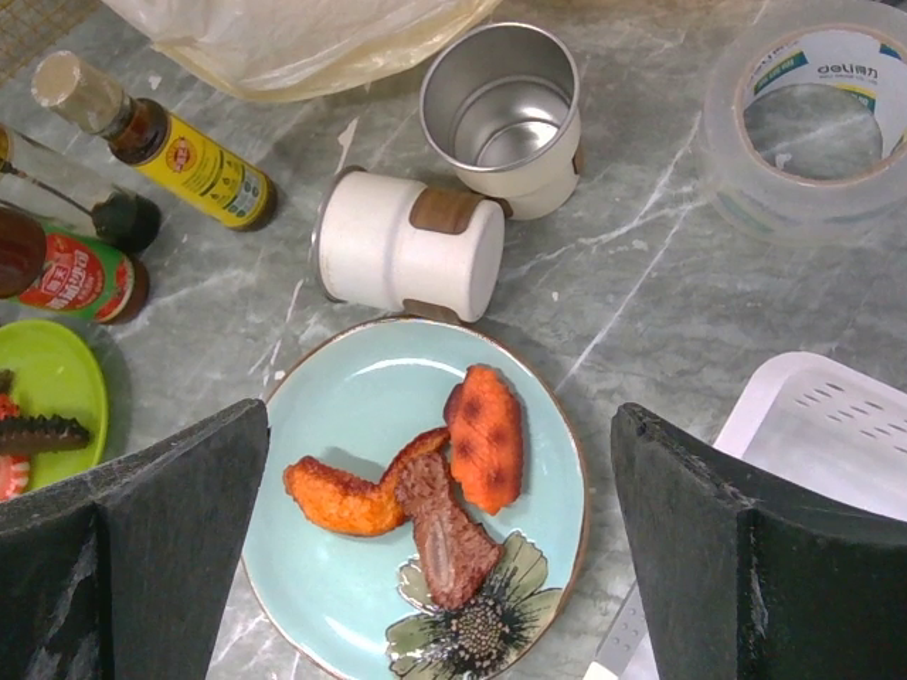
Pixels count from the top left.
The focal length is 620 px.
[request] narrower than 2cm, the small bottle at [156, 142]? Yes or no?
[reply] no
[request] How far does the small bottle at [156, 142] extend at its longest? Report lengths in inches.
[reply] 5.8
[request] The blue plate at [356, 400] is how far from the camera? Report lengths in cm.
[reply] 35.9
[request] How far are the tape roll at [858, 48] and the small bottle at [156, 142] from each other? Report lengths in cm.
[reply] 35.3
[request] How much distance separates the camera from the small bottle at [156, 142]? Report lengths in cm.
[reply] 31.6
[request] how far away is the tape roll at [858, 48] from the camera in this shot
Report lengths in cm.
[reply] 29.5
